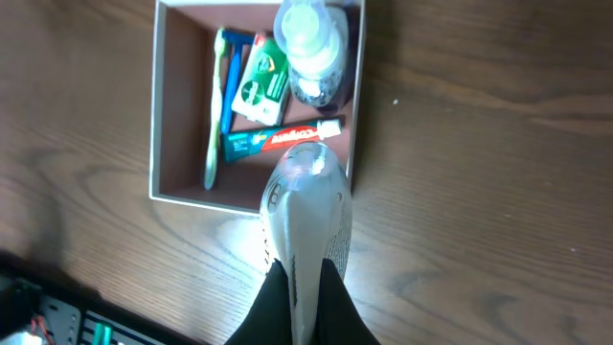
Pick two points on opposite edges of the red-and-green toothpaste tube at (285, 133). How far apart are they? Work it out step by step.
Physical size ≈ 14.2 cm
Edges: (223, 149), (339, 120)
Apparent size = √((339 - 223)² + (149 - 120)²) = 120 px
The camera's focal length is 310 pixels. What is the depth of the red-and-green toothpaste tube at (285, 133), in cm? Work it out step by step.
Distance from the camera = focal length × physical size / apparent size = 310 × 14.2 / 120 = 36.7 cm
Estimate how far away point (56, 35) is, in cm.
41.8
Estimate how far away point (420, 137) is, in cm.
33.4
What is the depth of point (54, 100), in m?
0.428
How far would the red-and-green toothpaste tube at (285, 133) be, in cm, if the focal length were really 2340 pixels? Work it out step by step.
Distance from the camera = focal length × physical size / apparent size = 2340 × 14.2 / 120 = 276.9 cm
